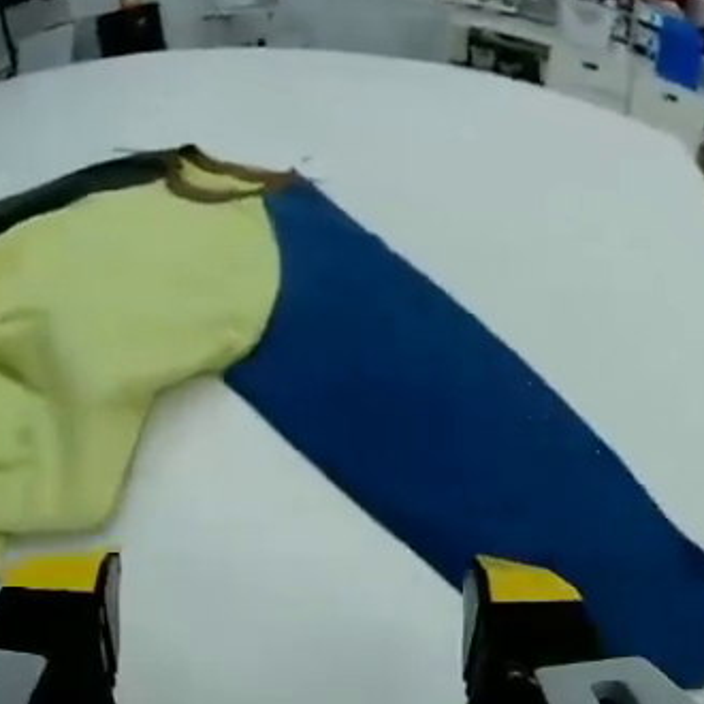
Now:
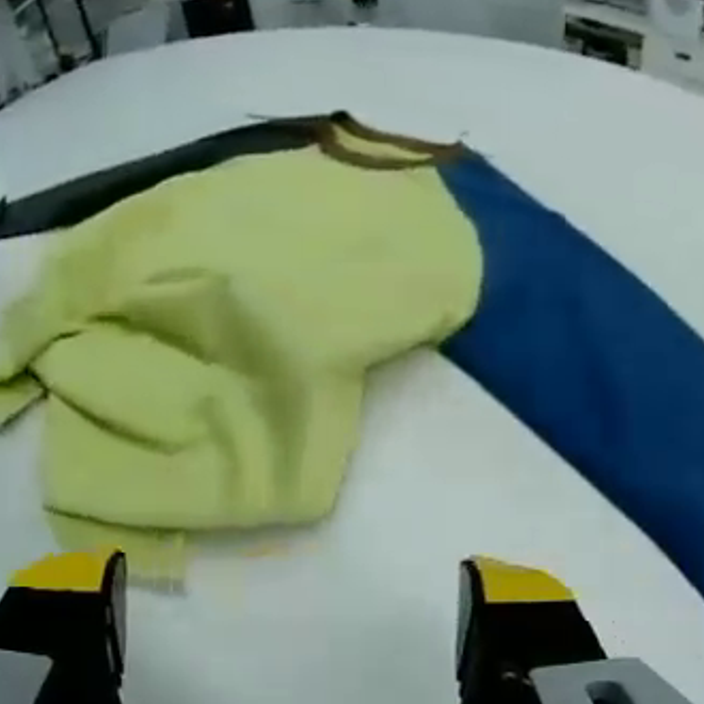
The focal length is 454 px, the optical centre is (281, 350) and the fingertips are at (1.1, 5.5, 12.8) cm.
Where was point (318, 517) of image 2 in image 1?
[96, 526]
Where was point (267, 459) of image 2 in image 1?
[60, 477]
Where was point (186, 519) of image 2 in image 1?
[8, 526]
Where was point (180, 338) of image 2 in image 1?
[17, 372]
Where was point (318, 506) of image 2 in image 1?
[95, 517]
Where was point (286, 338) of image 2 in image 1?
[84, 373]
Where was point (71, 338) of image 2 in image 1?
out of view
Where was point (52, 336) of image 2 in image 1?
out of view
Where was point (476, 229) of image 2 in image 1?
[281, 258]
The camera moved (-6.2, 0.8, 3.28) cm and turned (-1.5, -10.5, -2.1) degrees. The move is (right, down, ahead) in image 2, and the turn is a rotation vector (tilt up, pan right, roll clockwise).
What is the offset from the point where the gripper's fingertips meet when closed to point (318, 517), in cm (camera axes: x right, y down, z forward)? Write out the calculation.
In image 1: (96, 526)
Lens distortion: too large to triangulate
Depth ≈ 15.4 cm
Right of the camera ≈ 1.3 cm
Down from the camera ≈ 6.0 cm
Offset = (right, down, depth) − fingertips = (1.3, 6.0, 15.4) − (1.1, 5.5, 12.8) = (0.2, 0.5, 2.6) cm
Between the fingers? no
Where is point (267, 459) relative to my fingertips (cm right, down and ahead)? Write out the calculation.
In image 1: (60, 477)
Lens distortion: too large to triangulate
Depth ≈ 16.9 cm
Right of the camera = (x − centre x) × depth / focal length = (267 − 281) × 16.9 / 454 = -0.5 cm
Down from the camera = (y − centre y) × depth / focal length = (459 − 350) × 16.9 / 454 = 4.1 cm
Offset = (right, down, depth) − fingertips = (-0.5, 4.1, 16.9) − (1.1, 5.5, 12.8) = (-1.6, -1.4, 4.1) cm
Between the fingers? no
